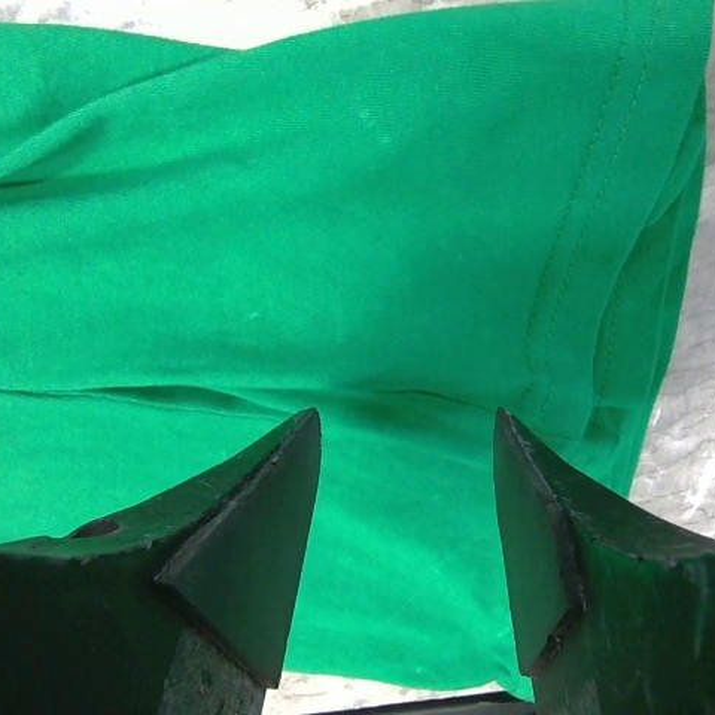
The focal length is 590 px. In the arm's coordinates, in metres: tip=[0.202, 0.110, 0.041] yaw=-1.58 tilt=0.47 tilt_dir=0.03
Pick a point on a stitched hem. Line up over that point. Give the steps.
Stitched hem: pixel (593, 224)
Where the gripper would land: (411, 376)
Offset right in the picture ≈ 0.049 m
Offset up in the picture ≈ 0.046 m
Picture right, in the arm's axes = (cos(yaw), sin(yaw)) = (cos(-1.58), sin(-1.58)) = (-0.009, -1.000)
Picture up, in the arm's axes = (-sin(yaw), cos(yaw)) = (1.000, -0.009)
Move = offset right · picture right + offset up · picture up = 0.049 · (-0.009, -1.000) + 0.046 · (1.000, -0.009) = (0.046, -0.049) m
New position = tip + move = (0.202, 0.110) + (0.046, -0.049) = (0.248, 0.061) m
Distance to move = √(0.046² + (-0.049)²) = 0.067 m
Lined up already (within 0.02 m)? 0.067 ≥ 0.02, so no
